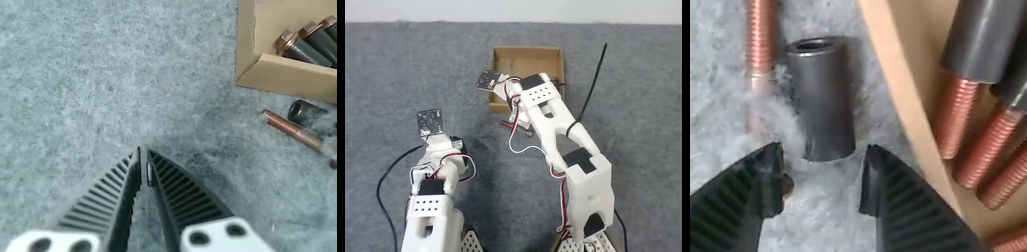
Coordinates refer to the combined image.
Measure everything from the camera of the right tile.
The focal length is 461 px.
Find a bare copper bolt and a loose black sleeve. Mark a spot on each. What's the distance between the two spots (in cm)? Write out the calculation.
Bare copper bolt: pixel (760, 33), depth ≈ 13.7 cm
Loose black sleeve: pixel (821, 94), depth ≈ 13.4 cm
Offset across the image ≈ 2.6 cm
Depth offset = 13.7 - 13.4 = 0.3 cm
Total distance = sqrt(offset across the image^2 + depth offset^2) = sqrt(2.6^2 + 0.3^2) = 2.6 cm
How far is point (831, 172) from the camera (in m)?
0.16
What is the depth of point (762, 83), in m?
0.15
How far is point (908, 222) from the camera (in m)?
0.10
